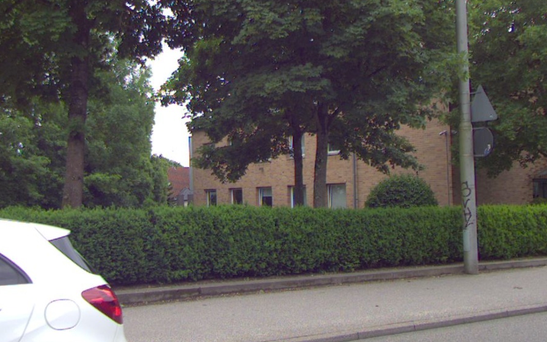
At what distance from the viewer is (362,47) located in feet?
39.1

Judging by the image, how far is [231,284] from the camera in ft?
32.7

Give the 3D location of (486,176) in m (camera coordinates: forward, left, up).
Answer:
(28.15, -9.03, -0.25)

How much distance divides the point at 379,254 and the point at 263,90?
4127 mm

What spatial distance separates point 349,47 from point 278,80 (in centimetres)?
147

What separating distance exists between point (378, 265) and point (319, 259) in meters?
1.64

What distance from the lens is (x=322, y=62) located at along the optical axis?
1221cm

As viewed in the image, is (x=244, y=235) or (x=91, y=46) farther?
(x=91, y=46)

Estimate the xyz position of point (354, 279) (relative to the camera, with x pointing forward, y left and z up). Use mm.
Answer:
(11703, -1468, -1954)

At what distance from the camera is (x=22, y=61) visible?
1573 centimetres

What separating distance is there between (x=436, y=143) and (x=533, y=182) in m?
7.26

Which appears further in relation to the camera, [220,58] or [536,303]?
[220,58]

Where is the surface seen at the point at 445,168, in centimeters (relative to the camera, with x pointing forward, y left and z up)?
(2658, -692, 7)

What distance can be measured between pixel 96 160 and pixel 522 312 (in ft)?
101

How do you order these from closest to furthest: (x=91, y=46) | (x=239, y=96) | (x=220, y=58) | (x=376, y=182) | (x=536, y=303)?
(x=536, y=303), (x=239, y=96), (x=220, y=58), (x=91, y=46), (x=376, y=182)

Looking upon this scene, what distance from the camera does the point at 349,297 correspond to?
9634mm

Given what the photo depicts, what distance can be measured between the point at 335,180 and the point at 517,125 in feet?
36.3

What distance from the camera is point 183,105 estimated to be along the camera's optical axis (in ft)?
64.3

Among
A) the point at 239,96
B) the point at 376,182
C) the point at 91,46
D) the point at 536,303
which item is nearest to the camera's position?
the point at 536,303

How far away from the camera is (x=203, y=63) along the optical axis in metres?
19.7

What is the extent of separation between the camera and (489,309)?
9000 mm

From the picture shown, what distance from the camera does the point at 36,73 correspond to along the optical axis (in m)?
16.7

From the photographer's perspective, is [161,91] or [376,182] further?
[376,182]
